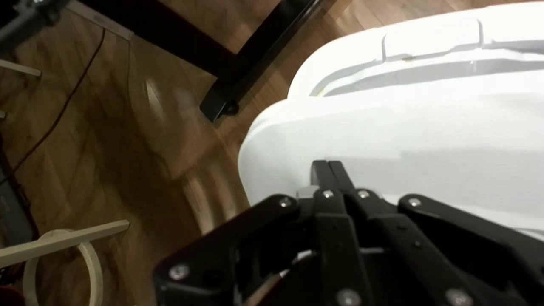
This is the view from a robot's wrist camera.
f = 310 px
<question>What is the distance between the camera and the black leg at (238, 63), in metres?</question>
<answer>0.89m</answer>
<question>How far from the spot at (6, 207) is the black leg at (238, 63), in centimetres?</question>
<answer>131cm</answer>
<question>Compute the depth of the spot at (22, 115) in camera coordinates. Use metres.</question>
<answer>1.48m</answer>
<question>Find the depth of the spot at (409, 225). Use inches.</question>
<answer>4in</answer>
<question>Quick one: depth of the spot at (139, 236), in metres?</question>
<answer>1.16m</answer>
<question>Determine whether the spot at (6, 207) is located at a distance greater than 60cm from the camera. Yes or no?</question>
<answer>yes</answer>
